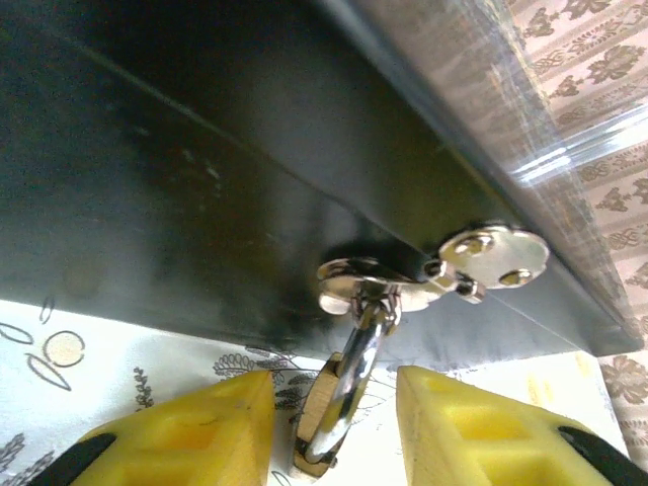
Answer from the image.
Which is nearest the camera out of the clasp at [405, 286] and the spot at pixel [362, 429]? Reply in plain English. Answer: The clasp at [405, 286] is closer to the camera.
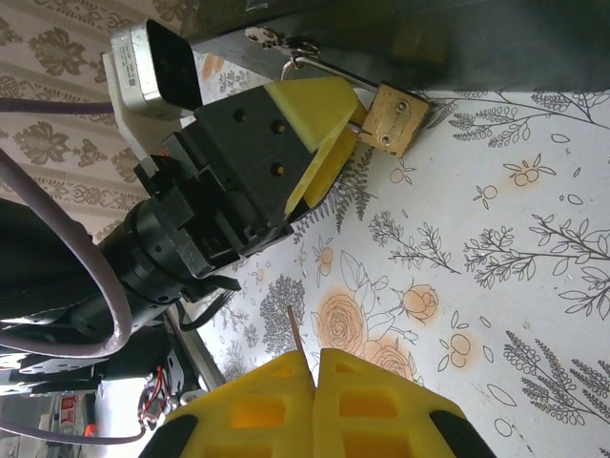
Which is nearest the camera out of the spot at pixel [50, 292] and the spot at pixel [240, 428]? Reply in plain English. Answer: The spot at pixel [240, 428] is closer to the camera.
